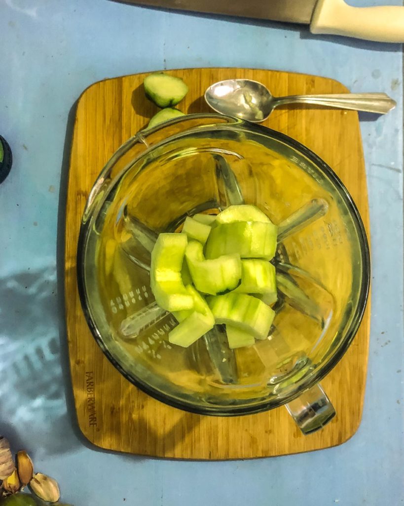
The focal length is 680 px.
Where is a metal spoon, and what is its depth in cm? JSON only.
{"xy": [264, 102], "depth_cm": 60.9}
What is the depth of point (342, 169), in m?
0.614
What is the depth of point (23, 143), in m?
0.643
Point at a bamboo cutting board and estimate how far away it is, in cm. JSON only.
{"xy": [92, 369], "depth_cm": 60.5}
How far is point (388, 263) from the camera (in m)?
0.652
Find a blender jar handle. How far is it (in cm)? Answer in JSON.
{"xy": [312, 409], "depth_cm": 54.4}
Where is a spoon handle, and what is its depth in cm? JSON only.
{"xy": [344, 101], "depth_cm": 61.2}
